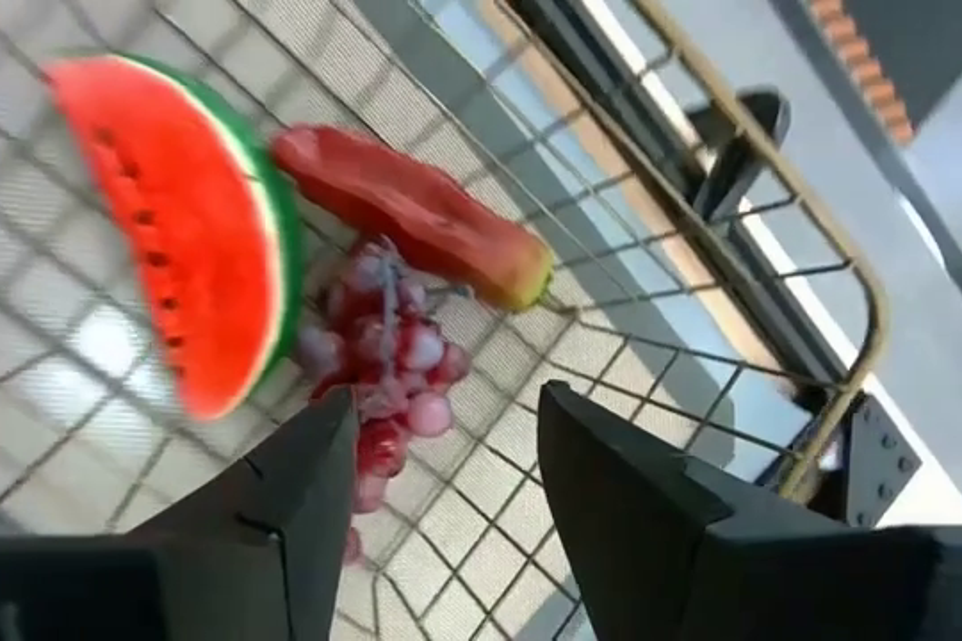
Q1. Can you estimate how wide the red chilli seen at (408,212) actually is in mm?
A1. 36 millimetres

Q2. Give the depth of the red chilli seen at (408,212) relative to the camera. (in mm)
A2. 234 millimetres

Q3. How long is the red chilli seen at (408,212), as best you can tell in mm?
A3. 124 millimetres

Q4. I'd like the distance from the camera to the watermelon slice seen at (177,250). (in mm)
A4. 223 millimetres

